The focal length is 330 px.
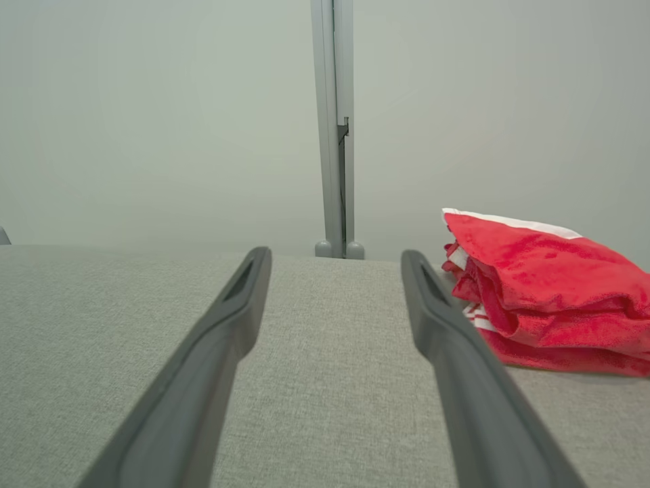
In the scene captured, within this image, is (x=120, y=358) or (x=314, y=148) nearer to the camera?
(x=120, y=358)

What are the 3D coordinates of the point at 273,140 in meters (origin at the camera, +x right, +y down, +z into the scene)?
(-0.100, -0.204, 0.655)

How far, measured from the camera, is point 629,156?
0.530 metres

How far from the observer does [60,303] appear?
35.9 centimetres

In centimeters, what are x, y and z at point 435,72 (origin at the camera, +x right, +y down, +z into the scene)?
(18.5, -28.8, 54.0)

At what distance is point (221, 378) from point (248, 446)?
172 mm

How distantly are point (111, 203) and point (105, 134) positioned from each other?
17.0 centimetres

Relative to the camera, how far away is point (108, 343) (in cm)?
29.8

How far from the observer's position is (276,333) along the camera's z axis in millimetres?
299

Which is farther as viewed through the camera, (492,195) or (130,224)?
(130,224)

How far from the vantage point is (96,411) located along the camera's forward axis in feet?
0.778

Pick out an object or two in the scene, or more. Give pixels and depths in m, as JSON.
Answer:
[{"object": "garment", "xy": [558, 298], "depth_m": 0.228}]

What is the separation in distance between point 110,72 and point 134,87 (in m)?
0.057

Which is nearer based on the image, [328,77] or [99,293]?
[99,293]

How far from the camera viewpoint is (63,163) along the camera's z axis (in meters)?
0.792

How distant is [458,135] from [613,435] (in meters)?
0.499

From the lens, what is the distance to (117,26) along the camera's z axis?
61.8cm

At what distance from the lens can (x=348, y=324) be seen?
30.6 centimetres
